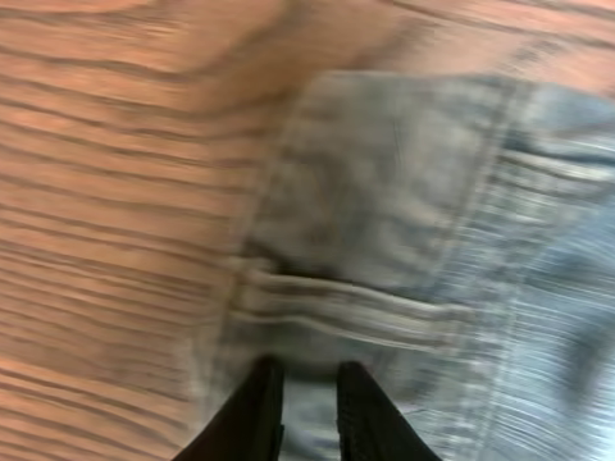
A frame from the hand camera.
[request] Could you estimate how far the spot at pixel x=584, y=418 is from the camera?
A: 25 centimetres B: 5 centimetres C: 12 centimetres D: 55 centimetres
[reply] C
[request] Which one is more distant from the lens: the spot at pixel x=491, y=302 or the spot at pixel x=352, y=420?
A: the spot at pixel x=352, y=420 B: the spot at pixel x=491, y=302
[reply] B
[request] What's the spatial distance between the spot at pixel x=352, y=420 and the spot at pixel x=281, y=56?
A: 9 centimetres B: 5 centimetres C: 15 centimetres D: 26 centimetres
[reply] A
[request] Is it more than 20 centimetres from the camera to the spot at pixel x=264, y=129?
A: Yes B: No
[reply] B
[request] Depth reading at the spot at pixel x=281, y=56?
A: 16 centimetres B: 11 centimetres C: 7 centimetres D: 25 centimetres
[reply] B
